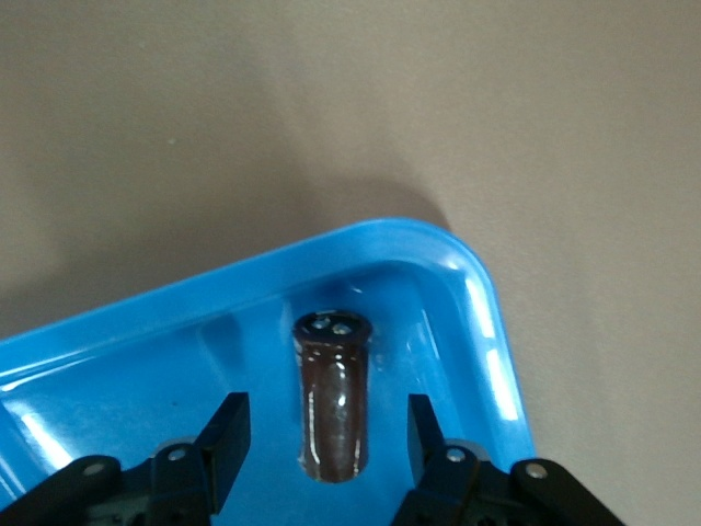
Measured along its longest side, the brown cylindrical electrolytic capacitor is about 66 mm.
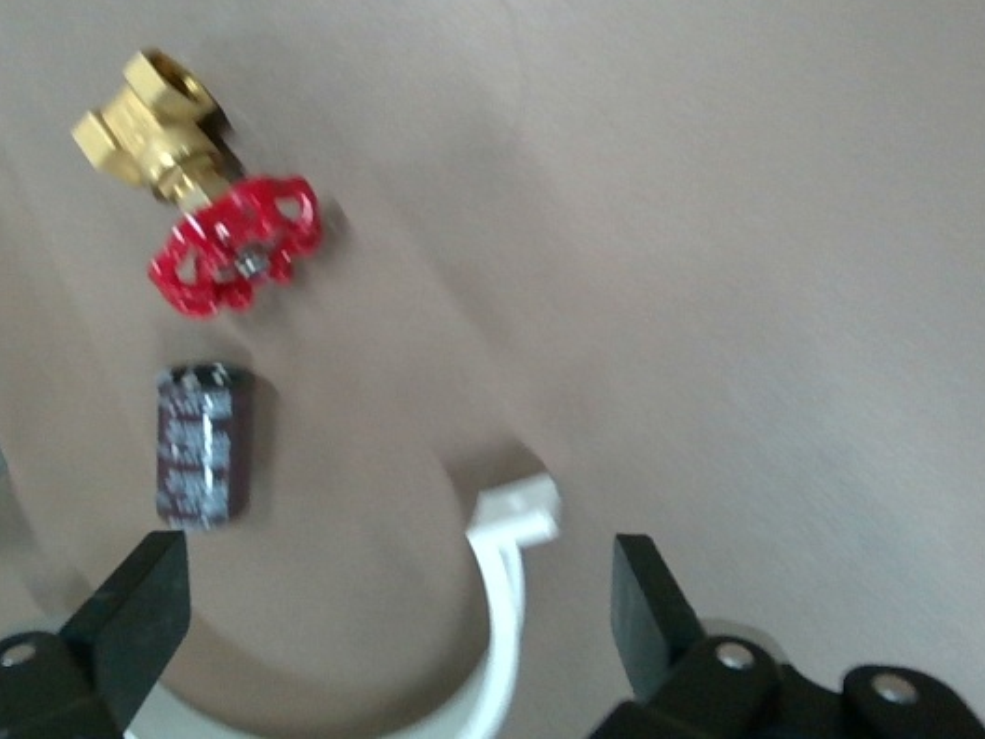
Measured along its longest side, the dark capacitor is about 51 mm.
